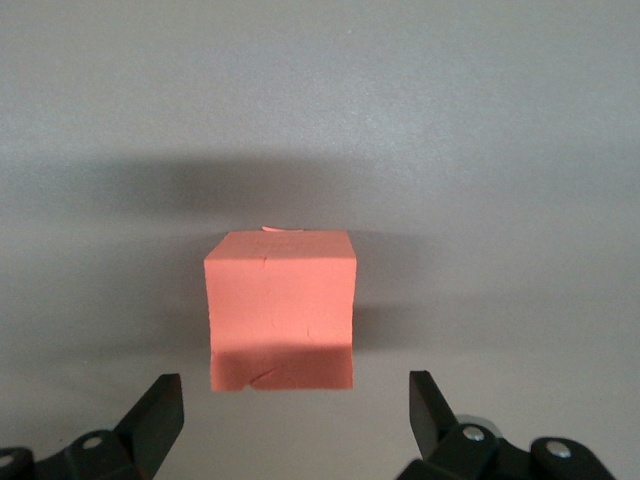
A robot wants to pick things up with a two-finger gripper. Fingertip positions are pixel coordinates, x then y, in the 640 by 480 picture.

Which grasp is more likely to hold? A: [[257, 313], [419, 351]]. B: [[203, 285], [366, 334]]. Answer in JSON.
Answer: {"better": "B", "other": "finger_hits_object"}

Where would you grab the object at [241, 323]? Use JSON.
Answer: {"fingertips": [[202, 300], [369, 298]]}

